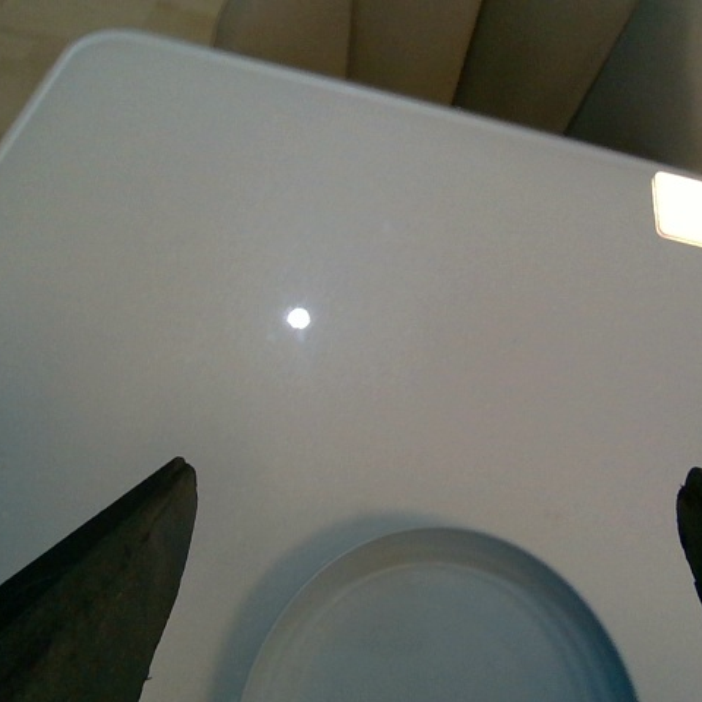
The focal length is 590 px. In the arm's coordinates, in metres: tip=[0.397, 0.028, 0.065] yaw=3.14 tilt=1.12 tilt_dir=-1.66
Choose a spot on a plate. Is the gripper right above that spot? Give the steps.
Plate: pixel (451, 614)
Where the gripper would land: (305, 653)
Offset right in the picture ≈ 0.078 m
Offset up in the picture ≈ 0.021 m
Picture right, in the arm's axes = (cos(yaw), sin(yaw)) = (cos(3.14), sin(3.14)) = (-1.000, 0.002)
Picture up, in the arm's axes = (-sin(yaw), cos(yaw)) = (-0.002, -1.000)
Move = offset right · picture right + offset up · picture up = 0.078 · (-1.000, 0.002) + 0.021 · (-0.002, -1.000) = (-0.078, -0.021) m
Target = tip + move = (0.397, 0.028) + (-0.078, -0.021) = (0.319, 0.007) m
Length of the move = √((-0.078)² + (-0.021)²) = 0.081 m
Lined up (within 0.02 m)? 0.081 ≥ 0.02, so no
